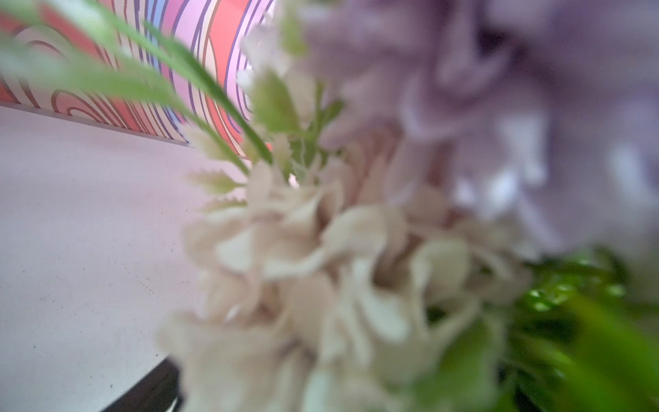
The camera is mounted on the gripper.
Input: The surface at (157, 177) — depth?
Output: 37.7 cm
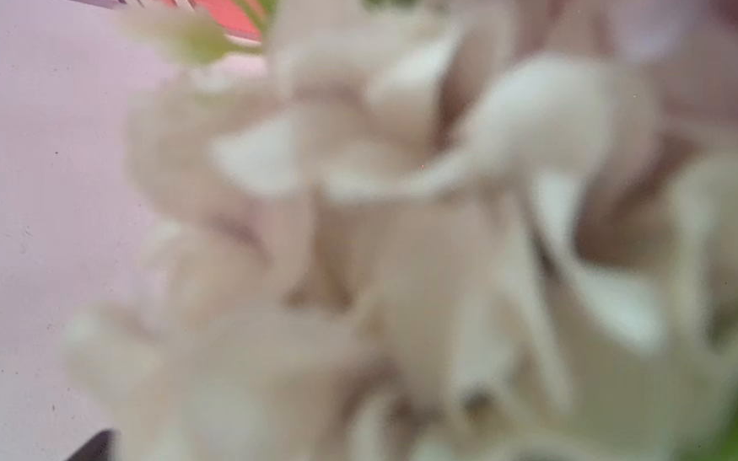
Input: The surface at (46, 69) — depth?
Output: 41.6 cm
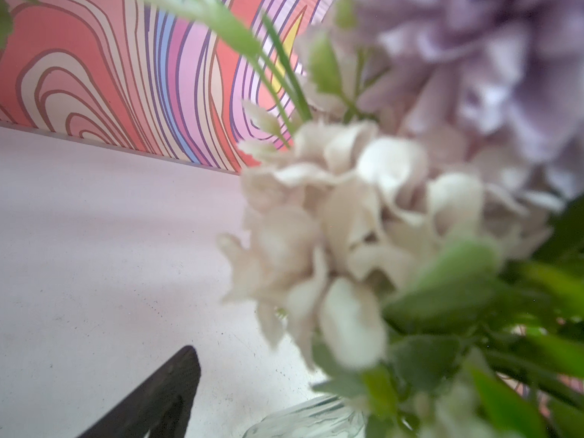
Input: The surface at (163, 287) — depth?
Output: 33.3 cm
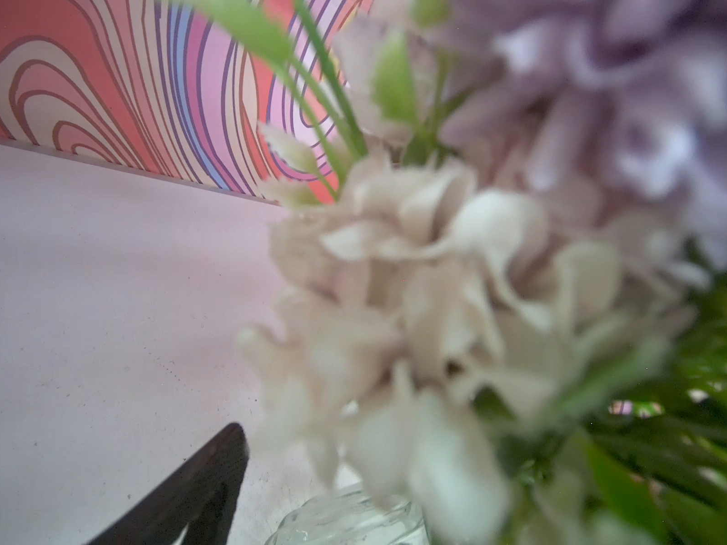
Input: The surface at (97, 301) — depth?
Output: 31.1 cm
